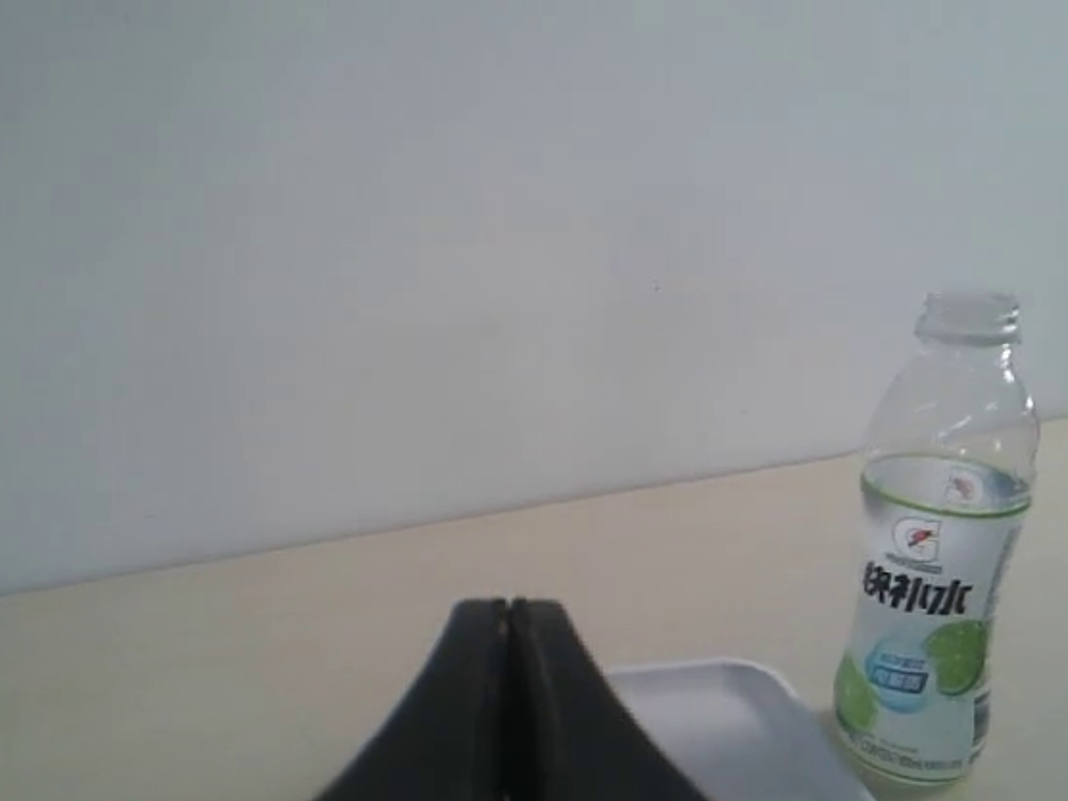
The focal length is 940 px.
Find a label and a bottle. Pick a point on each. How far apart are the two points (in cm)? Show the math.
Label: pixel (915, 667), depth ≈ 43.0 cm
Bottle: pixel (953, 440), depth ≈ 39.9 cm
Difference across the image ≈ 10.3 cm
Depth difference = 43.0 - 39.9 = 3.1 cm
Straight-line distance = √(difference across the image² + depth difference²) = √(10.3² + 3.1²) = 10.8 cm
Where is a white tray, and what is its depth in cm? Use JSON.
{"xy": [727, 719], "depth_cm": 49.4}
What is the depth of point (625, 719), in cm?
8.9
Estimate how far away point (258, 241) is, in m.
0.609
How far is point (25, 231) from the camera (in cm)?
56.5
